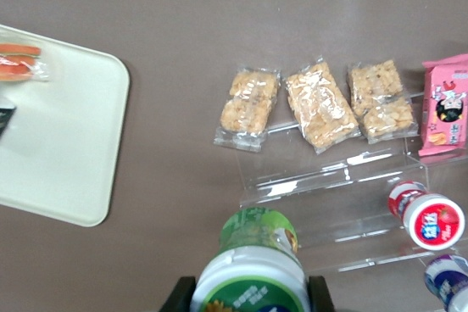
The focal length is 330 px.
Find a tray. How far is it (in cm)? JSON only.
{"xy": [61, 138], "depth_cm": 49.7}
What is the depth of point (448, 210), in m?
0.320
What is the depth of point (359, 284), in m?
0.523
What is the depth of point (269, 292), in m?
0.135
